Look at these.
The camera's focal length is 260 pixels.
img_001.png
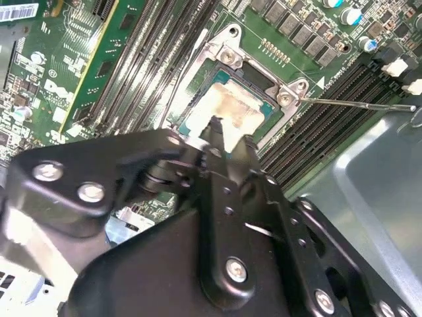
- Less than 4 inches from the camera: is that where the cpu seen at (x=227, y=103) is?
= no
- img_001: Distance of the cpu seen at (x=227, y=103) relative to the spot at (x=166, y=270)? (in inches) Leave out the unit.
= 5.0
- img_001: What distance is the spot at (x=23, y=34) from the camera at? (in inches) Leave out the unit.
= 5.2
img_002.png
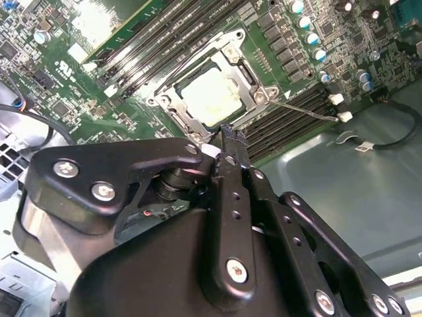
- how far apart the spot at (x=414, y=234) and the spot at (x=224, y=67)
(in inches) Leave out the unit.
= 6.7
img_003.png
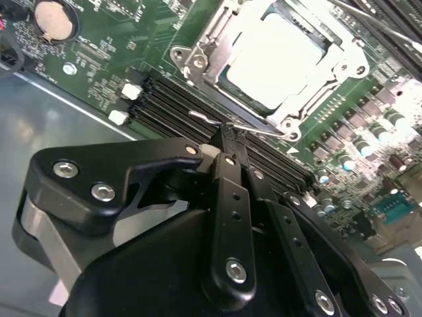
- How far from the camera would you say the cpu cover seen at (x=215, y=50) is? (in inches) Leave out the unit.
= 5.8
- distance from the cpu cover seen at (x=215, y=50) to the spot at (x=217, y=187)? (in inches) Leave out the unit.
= 3.5
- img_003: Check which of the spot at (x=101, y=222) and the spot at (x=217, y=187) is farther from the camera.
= spot at (x=217, y=187)
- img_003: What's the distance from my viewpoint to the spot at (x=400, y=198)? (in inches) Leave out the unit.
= 8.0
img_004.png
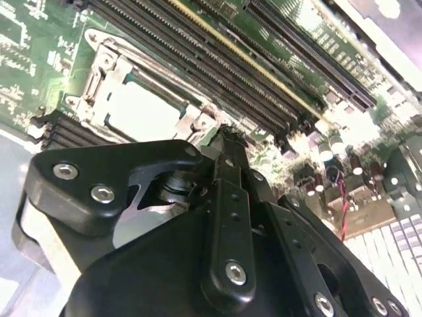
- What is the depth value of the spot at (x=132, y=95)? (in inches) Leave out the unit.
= 6.4
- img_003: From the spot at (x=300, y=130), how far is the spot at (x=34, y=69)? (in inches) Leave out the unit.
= 7.0
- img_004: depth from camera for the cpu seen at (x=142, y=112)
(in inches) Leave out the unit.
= 6.7
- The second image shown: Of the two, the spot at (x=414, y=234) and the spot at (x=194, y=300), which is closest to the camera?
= spot at (x=194, y=300)
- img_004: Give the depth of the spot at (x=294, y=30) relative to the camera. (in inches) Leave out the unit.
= 4.8
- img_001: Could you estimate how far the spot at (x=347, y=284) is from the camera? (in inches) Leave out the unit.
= 3.6
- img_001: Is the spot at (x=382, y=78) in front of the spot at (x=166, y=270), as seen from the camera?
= no
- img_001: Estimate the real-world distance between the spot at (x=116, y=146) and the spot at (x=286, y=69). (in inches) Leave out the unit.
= 4.8
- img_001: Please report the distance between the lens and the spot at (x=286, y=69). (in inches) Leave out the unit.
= 6.5
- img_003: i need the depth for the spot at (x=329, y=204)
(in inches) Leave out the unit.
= 8.2
